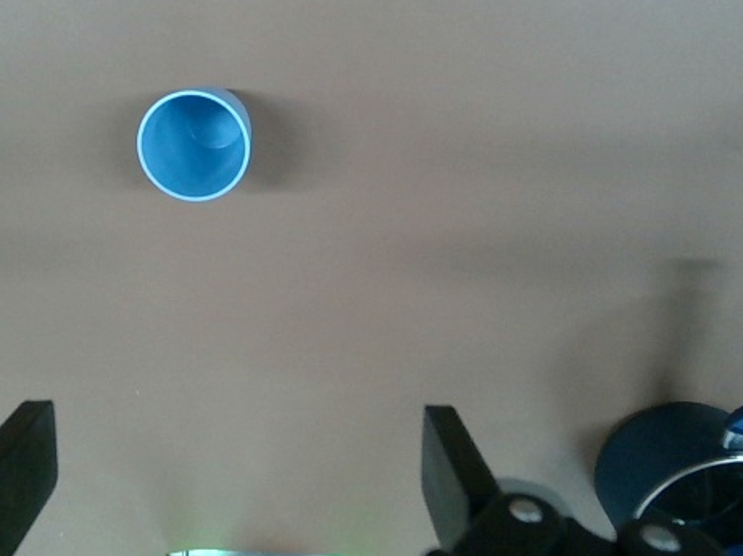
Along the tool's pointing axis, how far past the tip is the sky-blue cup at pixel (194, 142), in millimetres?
375 millimetres or so.
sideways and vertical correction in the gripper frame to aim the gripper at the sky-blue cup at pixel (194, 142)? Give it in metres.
It's 0.063 metres to the left and 0.059 metres up.
